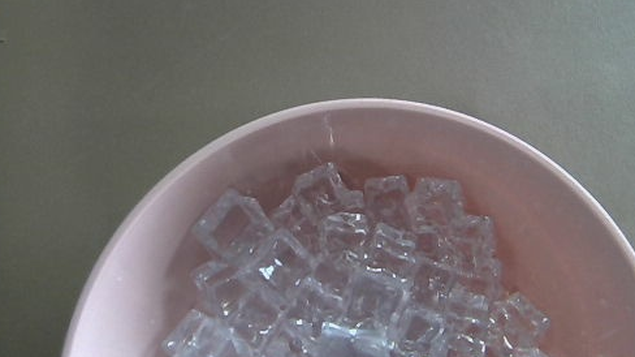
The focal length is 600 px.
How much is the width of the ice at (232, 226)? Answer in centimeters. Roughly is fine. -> About 3 cm across.
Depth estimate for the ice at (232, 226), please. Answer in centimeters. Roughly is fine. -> Around 26 cm.
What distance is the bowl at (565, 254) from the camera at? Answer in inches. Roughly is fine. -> It's about 9 in away.
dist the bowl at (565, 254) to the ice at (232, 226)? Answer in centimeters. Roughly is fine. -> About 13 cm, straight-line.
